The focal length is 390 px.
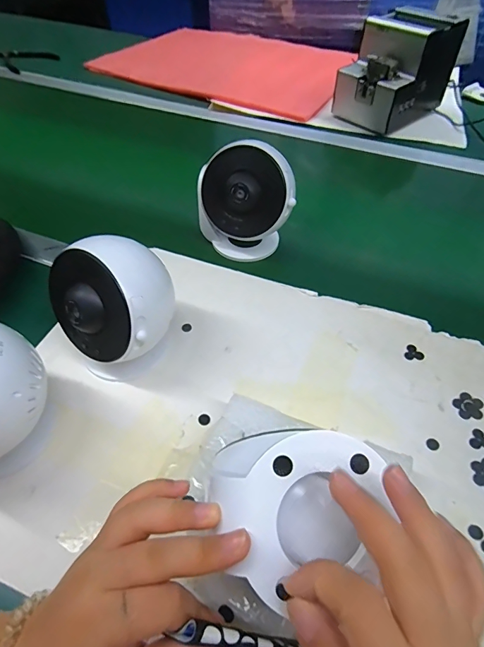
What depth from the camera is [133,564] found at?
17.8cm

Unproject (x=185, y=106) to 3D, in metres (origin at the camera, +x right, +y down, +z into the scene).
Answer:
(-0.109, -0.424, 0.775)

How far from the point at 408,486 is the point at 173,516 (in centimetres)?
11.1

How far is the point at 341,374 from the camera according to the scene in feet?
1.253

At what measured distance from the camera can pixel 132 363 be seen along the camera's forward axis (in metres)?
0.382

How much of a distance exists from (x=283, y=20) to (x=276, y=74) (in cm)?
22.3

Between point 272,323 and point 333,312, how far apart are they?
69 millimetres

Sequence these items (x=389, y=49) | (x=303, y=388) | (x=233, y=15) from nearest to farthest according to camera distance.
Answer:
1. (x=303, y=388)
2. (x=389, y=49)
3. (x=233, y=15)

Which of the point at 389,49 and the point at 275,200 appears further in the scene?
the point at 389,49

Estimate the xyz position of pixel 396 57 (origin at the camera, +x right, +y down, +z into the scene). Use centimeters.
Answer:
(27.0, -46.2, 69.0)

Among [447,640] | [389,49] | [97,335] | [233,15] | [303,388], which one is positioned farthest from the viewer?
[233,15]

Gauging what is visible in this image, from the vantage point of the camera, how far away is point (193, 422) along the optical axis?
13.59 inches

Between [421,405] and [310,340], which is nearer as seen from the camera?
[421,405]

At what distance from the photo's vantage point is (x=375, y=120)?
694mm

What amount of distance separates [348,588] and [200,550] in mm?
66

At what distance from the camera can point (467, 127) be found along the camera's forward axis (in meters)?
0.708

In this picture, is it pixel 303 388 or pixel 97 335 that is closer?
pixel 97 335

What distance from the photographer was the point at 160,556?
0.177 m

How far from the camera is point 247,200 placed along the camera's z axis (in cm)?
44.0

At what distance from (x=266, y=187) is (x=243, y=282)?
0.106m

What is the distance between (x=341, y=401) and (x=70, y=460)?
24.2 cm

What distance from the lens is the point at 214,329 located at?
41.0 cm

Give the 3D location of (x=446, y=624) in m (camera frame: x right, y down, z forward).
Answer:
(0.080, 0.117, 0.150)
